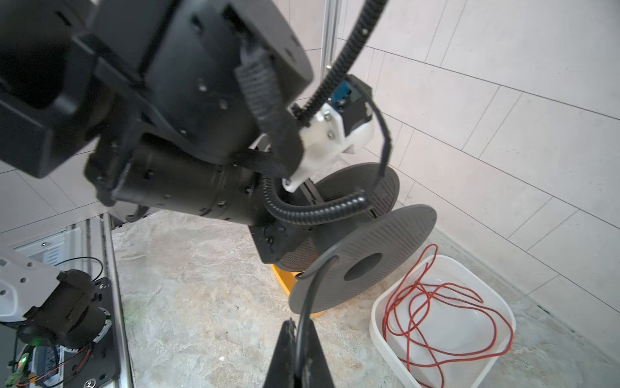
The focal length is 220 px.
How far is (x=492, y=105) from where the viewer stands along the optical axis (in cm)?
42.9

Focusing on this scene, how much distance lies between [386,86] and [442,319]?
1.787ft

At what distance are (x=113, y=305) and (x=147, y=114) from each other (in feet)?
1.650

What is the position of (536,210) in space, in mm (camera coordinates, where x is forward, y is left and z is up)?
(432, -472, -2)

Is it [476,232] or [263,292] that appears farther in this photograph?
[476,232]

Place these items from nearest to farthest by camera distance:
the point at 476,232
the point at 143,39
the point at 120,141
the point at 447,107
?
the point at 143,39 < the point at 120,141 < the point at 447,107 < the point at 476,232

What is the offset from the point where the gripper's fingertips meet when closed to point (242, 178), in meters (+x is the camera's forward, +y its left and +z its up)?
(0.057, 0.038, 0.069)

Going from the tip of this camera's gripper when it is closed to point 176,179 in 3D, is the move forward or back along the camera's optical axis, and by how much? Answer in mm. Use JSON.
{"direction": "forward", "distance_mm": 25}

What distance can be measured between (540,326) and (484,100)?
1.438 feet

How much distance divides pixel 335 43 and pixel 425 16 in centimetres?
27.9

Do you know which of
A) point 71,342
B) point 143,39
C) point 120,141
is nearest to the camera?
point 143,39

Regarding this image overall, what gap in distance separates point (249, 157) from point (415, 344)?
45.8cm

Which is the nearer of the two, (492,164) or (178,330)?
(178,330)

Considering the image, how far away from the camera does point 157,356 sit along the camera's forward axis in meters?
0.381

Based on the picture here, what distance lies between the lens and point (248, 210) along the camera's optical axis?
167 mm

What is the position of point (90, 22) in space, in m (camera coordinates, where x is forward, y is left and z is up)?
(0.077, 0.073, 0.062)

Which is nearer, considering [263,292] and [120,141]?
[120,141]

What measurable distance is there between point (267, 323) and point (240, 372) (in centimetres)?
8.3

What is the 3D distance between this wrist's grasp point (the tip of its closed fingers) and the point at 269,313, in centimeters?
37.4

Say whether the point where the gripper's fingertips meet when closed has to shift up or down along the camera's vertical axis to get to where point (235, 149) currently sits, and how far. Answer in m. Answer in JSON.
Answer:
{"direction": "up", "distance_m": 0.077}

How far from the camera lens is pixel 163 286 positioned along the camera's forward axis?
46.5cm

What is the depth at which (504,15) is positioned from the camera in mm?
375

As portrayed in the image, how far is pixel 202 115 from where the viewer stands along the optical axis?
0.291 feet

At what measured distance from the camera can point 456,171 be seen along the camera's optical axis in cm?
52.4

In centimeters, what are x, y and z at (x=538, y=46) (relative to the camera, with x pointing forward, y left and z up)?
(35.7, -39.2, 24.8)

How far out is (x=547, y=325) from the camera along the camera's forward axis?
1.437 ft

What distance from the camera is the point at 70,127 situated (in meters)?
0.092
